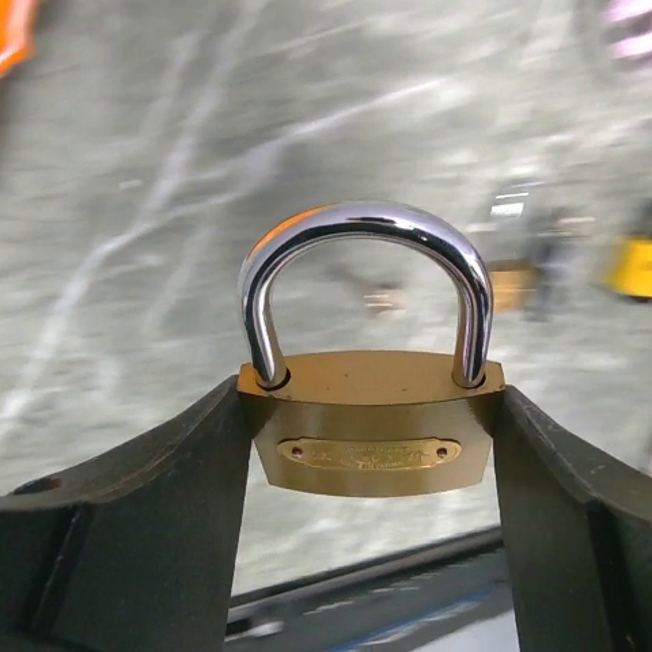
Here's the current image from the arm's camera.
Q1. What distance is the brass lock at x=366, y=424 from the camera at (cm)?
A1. 13.1

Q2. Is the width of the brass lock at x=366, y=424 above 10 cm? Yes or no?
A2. No.

